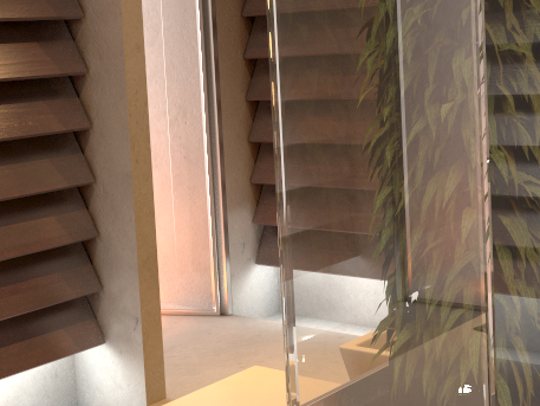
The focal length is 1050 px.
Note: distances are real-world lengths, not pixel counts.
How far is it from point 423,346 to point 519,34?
1.55 ft

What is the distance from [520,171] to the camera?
1584 millimetres

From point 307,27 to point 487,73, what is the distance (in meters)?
0.29

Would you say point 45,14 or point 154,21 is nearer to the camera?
point 45,14

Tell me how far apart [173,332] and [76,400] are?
30.7 inches

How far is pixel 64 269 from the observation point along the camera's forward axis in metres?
3.55

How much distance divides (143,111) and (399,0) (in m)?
2.08

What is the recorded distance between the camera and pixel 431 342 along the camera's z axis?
1.58 meters

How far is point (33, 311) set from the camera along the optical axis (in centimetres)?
350

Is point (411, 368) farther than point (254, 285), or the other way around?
point (254, 285)

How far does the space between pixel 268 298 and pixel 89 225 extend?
5.14ft

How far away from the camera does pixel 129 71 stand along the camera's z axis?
11.3ft

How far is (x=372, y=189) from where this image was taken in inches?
62.8

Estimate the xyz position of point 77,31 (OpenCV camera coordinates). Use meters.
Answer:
(-0.66, -0.59, 3.53)

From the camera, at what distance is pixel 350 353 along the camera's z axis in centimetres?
167

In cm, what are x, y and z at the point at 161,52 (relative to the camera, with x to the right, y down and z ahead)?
(-48, -67, 462)

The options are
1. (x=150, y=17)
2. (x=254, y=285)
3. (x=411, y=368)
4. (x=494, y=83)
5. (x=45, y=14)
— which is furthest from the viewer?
(x=254, y=285)

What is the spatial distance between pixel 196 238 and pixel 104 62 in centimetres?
141

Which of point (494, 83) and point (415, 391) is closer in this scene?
point (494, 83)

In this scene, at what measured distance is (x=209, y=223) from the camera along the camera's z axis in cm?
469

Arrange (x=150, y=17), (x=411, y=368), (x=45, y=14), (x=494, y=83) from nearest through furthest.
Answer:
(x=494, y=83) < (x=411, y=368) < (x=45, y=14) < (x=150, y=17)

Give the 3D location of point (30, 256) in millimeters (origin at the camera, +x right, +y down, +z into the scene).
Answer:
(-804, 181, 3472)

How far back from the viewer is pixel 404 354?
161cm
